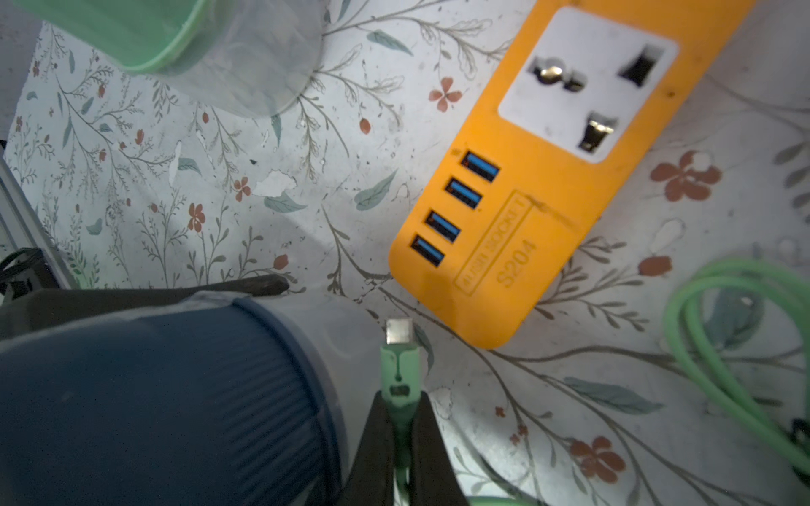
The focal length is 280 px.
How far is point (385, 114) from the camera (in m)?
0.14
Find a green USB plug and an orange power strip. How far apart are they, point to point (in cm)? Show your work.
Green USB plug: at (399, 367), depth ≈ 7.6 cm
Orange power strip: at (570, 176), depth ≈ 8.2 cm
Difference in the image plane ≈ 7.0 cm
Depth difference = 8.2 − 7.6 = 0.6 cm
Total distance = √(difference in the image plane² + depth difference²) = √(7.0² + 0.6²) = 7.0 cm
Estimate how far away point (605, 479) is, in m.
0.10
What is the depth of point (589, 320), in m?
0.10
